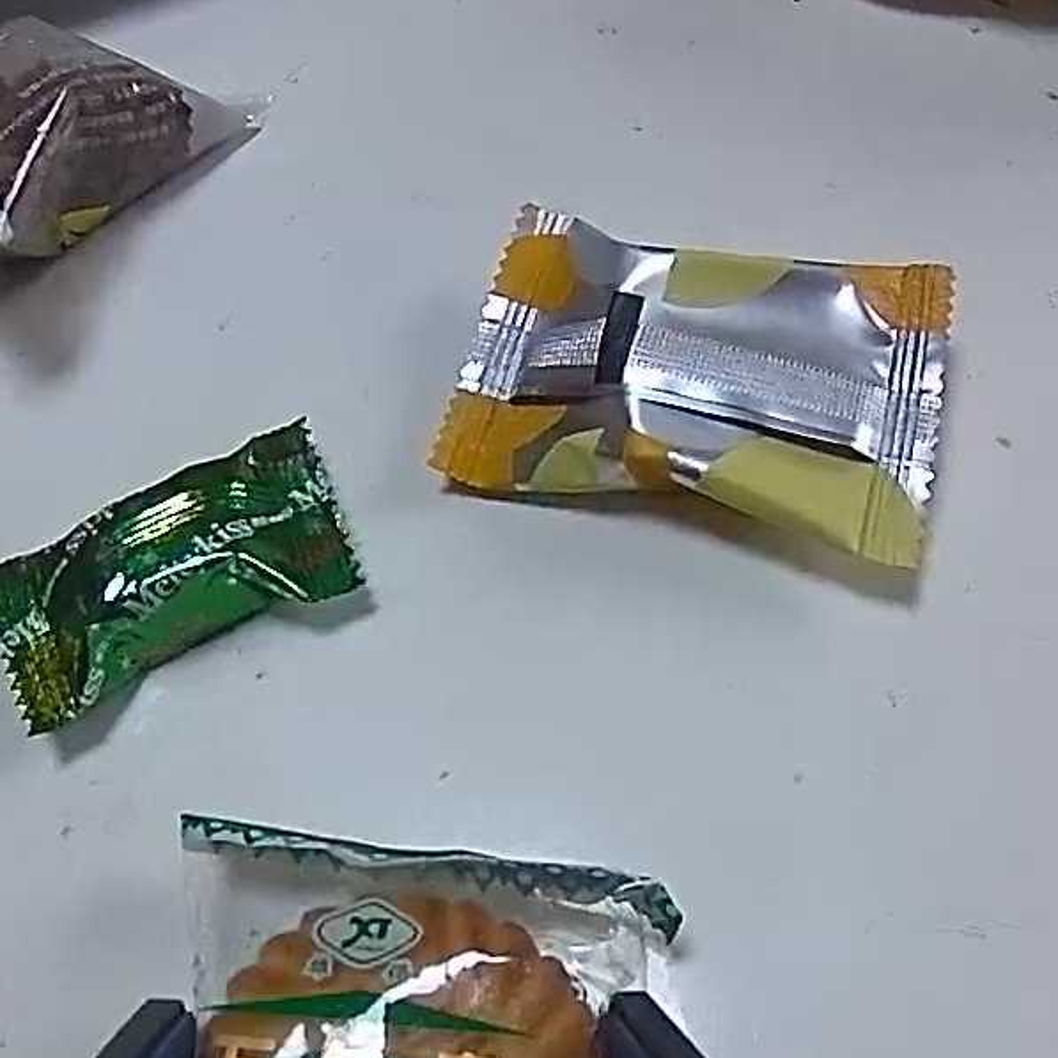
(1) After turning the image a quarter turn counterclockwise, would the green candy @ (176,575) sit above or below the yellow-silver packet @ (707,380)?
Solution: Below.
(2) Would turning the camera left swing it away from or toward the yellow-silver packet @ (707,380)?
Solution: Away from.
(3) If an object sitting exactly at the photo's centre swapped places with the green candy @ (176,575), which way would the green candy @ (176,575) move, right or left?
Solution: Right.
